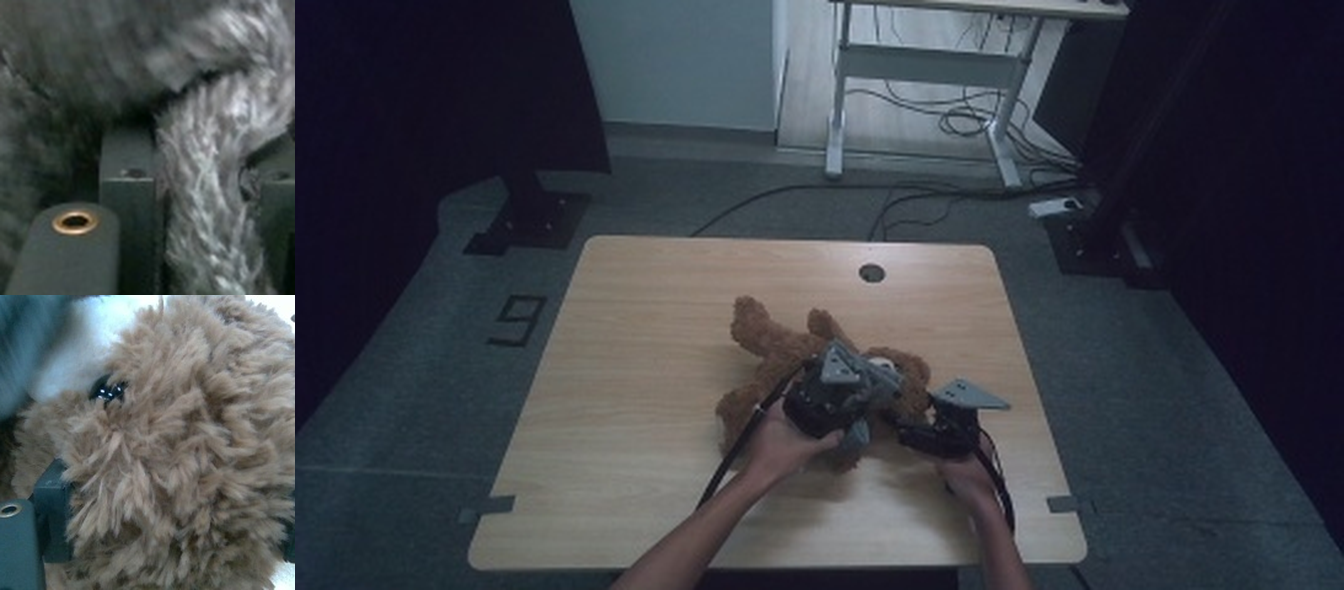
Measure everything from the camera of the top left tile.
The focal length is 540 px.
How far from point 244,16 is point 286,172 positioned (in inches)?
1.08

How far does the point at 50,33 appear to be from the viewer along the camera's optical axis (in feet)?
0.314

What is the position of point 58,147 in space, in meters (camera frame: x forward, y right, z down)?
(0.113, -0.019, 0.000)

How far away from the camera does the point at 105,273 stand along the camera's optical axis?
66 mm

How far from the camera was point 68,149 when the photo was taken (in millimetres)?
113

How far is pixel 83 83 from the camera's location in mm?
100

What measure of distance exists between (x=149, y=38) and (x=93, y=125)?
26 millimetres

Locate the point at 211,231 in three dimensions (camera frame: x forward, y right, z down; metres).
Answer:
(0.082, 0.010, 0.013)

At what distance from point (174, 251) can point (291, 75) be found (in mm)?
39

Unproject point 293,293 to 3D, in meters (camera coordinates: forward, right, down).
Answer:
(0.082, 0.023, 0.023)

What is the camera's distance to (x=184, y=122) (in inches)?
3.60

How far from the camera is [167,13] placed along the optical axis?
0.300ft

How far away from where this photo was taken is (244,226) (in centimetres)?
8.3

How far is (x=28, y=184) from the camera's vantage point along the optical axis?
110 mm

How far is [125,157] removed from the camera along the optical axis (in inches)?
3.54
